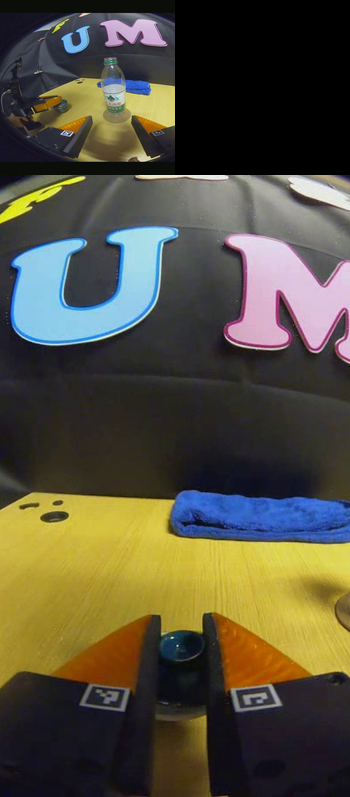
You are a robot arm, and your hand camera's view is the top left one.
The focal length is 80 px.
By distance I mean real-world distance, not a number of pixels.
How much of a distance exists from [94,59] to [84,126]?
26.21 inches

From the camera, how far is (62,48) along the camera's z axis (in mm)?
766

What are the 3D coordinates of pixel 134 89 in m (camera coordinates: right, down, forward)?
(0.250, 0.005, 0.375)

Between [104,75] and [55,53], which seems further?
[55,53]

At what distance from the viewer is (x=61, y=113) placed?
34.6cm

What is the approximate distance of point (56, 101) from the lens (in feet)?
0.99

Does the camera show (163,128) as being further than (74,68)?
No

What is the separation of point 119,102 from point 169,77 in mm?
534

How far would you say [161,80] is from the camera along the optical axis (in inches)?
15.68

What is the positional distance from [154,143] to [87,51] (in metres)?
0.77

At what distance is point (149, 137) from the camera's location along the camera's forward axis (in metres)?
0.05

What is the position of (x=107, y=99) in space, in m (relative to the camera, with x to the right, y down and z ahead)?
(0.055, 0.039, 0.215)

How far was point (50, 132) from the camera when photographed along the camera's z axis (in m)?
0.08

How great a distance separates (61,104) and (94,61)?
52.6 centimetres

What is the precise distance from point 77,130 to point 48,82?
1.05m

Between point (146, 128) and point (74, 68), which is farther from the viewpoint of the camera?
point (74, 68)

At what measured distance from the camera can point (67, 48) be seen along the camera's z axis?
74.8cm

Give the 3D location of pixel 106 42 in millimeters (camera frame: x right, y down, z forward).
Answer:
(115, -398, 520)

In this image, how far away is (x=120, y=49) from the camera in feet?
1.63

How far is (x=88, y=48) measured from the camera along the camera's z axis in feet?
2.12

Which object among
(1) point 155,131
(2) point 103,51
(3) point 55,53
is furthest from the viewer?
(3) point 55,53

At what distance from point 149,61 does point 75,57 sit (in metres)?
0.66

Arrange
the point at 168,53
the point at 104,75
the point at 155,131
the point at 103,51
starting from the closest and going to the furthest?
the point at 155,131, the point at 104,75, the point at 168,53, the point at 103,51
